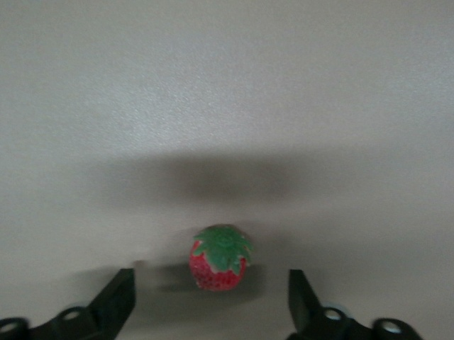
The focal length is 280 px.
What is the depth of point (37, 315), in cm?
15.4
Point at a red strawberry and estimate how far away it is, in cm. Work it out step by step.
Location: (220, 258)
Opposite edges: (214, 291), (225, 224)
Apparent span = √((225 - 214)² + (291 - 224)²) = 68 px
Physical span ≈ 3.5 cm
Distance = focal length · physical span / apparent span = 280 · 3.5 / 68 = 14.4 cm
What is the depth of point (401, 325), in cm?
9.6
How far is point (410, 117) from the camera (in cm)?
15.6
